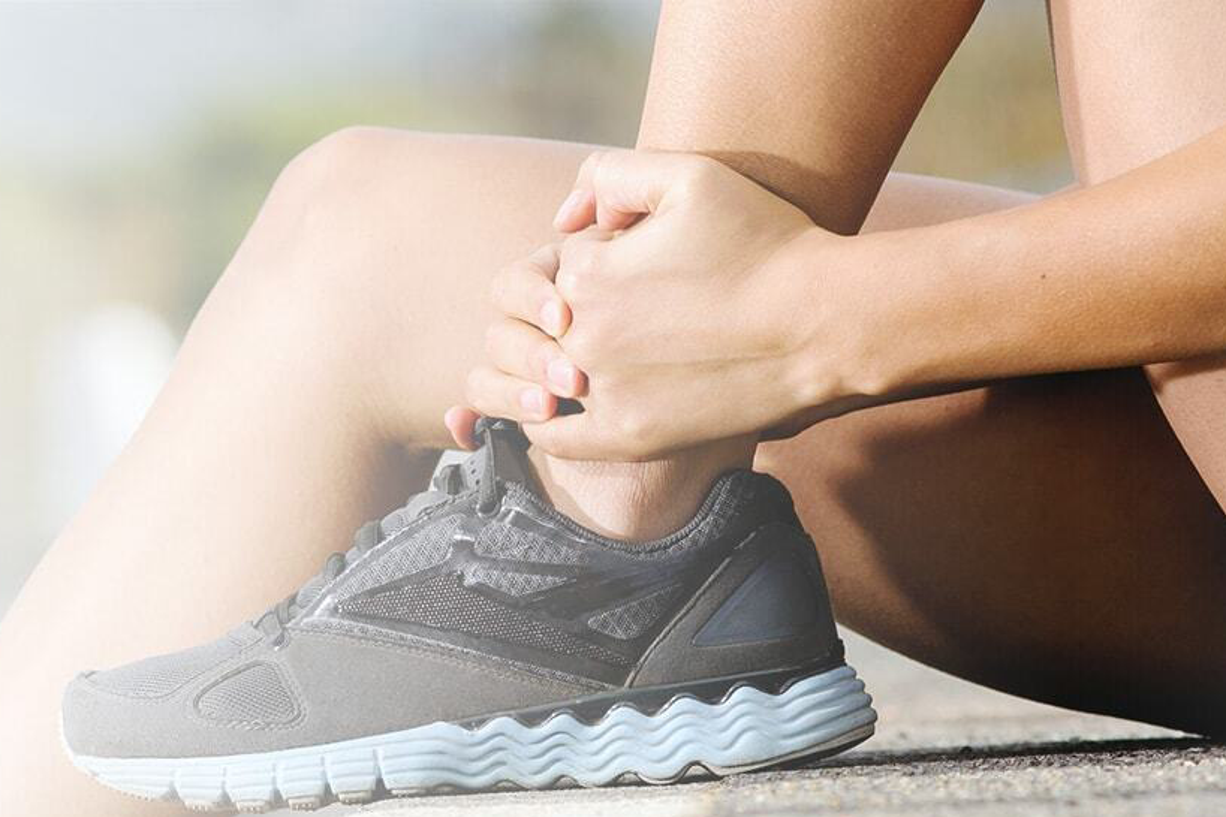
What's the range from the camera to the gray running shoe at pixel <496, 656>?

706mm

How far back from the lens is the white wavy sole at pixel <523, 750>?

699mm

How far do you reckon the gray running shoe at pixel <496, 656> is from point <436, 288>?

162mm

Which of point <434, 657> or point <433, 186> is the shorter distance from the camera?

point <434, 657>

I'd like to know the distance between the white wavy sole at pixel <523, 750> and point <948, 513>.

189mm

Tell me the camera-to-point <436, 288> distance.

793mm

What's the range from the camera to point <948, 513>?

794mm

